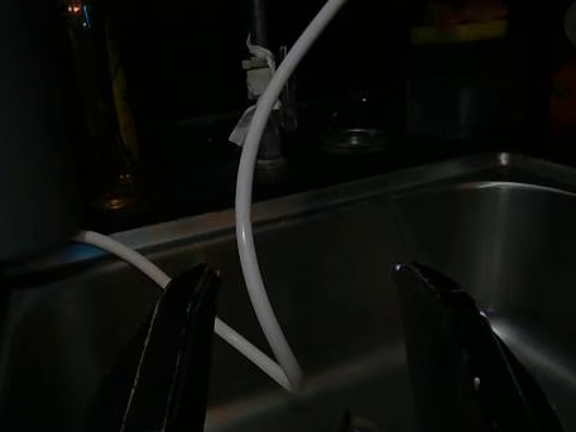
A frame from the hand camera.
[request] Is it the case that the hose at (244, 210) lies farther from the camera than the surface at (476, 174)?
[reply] No.
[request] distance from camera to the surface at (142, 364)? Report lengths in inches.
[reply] Around 2.9 in.
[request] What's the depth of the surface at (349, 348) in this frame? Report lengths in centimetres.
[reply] Around 51.7 cm.
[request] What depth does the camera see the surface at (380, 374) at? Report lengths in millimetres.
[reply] Around 521 mm.
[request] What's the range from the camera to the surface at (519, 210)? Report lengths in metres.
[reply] Around 0.519 m.
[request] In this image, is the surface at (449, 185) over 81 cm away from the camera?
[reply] No.
